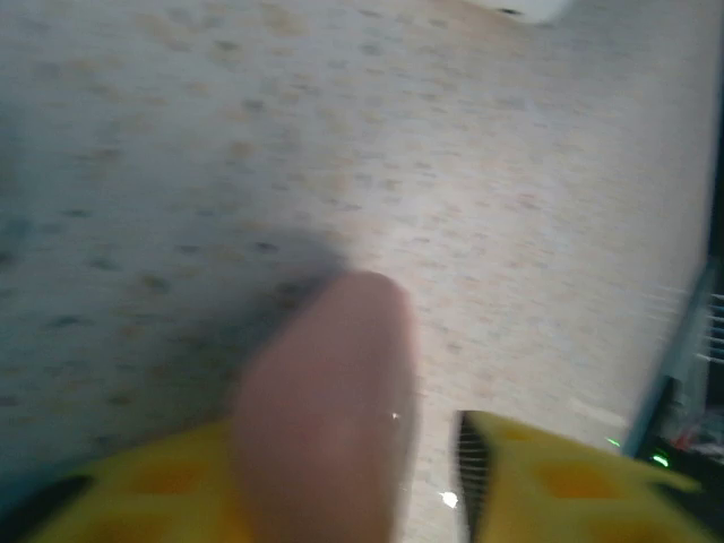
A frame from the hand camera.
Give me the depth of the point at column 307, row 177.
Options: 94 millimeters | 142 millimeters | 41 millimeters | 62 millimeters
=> 94 millimeters
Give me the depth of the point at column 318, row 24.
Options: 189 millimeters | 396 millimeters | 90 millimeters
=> 90 millimeters
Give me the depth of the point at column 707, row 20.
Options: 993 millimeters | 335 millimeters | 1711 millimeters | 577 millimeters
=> 335 millimeters
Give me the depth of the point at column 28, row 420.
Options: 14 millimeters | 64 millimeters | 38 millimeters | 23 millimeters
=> 64 millimeters
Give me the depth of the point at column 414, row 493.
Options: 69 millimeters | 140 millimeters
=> 140 millimeters
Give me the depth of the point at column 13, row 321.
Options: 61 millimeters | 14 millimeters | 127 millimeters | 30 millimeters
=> 61 millimeters
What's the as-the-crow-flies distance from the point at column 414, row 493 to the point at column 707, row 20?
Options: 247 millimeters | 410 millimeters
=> 410 millimeters
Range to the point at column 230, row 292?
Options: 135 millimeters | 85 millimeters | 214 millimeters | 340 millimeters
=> 85 millimeters
